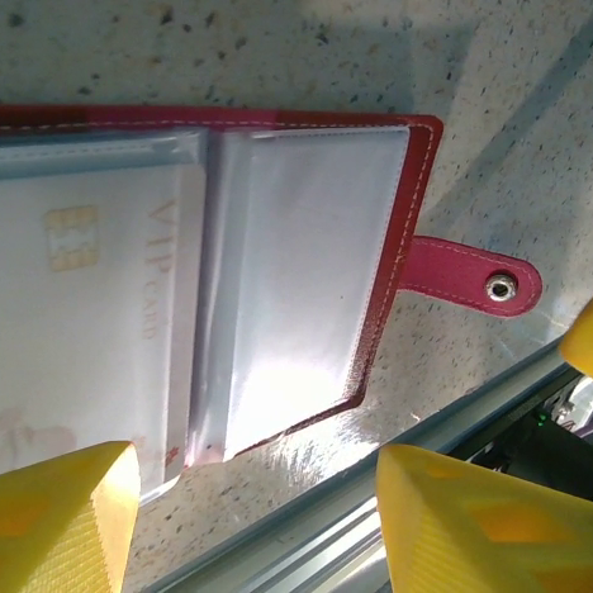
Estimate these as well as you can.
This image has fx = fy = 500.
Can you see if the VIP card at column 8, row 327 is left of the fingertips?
Yes.
